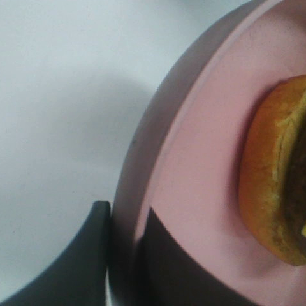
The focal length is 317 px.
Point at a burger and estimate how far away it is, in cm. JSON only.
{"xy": [277, 185], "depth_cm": 14.4}
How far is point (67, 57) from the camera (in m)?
0.260
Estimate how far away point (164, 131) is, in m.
0.091
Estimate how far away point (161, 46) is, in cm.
31.5
